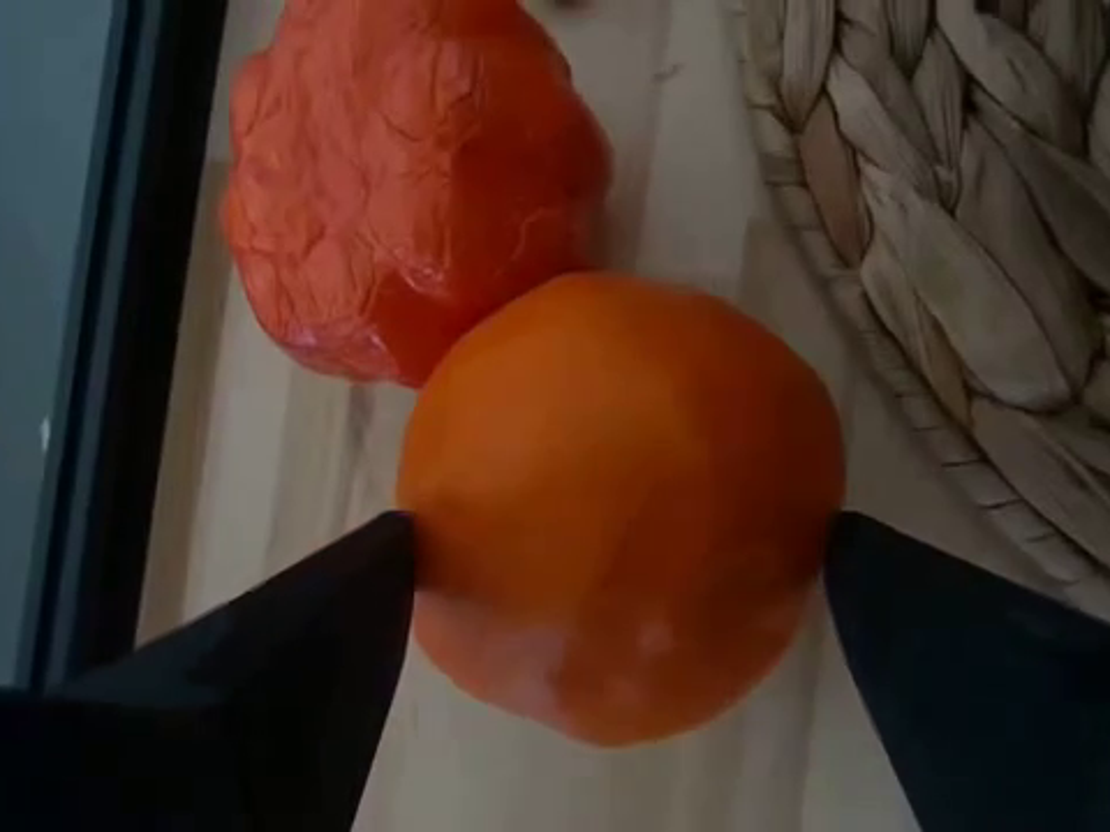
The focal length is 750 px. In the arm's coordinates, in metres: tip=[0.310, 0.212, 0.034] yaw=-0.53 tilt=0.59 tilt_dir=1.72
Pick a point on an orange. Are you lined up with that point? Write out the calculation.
Orange: at (620, 465)
Going straight down, the gripper lands at: (635, 553)
Gap right in the picture ≈ 0.005 m
Gap up in the picture ≈ 0.012 m
Picture right, in the arm's axes = (cos(yaw), sin(yaw)) = (cos(-0.53), sin(-0.53)) = (0.863, -0.506)
Picture up, in the arm's axes = (-sin(yaw), cos(yaw)) = (0.506, 0.863)
Move = gap right · picture right + gap up · picture up = 0.005 · (0.863, -0.506) + 0.012 · (0.506, 0.863) = (0.010, 0.008) m
Goal = tip + move = (0.310, 0.212) + (0.010, 0.008) = (0.320, 0.220) m
Length of the move = √(0.010² + 0.008²) = 0.013 m
Lined up (within 0.02 m)? 0.013 < 0.02, so yes
